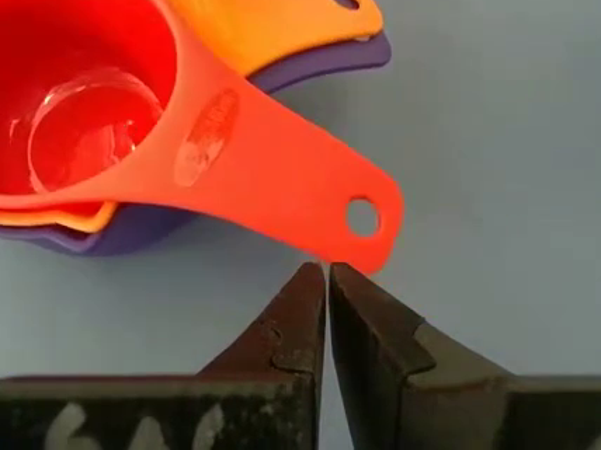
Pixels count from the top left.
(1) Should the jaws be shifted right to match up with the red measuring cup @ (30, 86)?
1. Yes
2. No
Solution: 2
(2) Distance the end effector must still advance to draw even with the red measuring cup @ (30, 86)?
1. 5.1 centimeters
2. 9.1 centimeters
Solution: 1
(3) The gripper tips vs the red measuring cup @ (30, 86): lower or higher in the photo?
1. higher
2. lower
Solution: 2
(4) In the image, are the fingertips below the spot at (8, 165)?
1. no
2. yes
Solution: 2
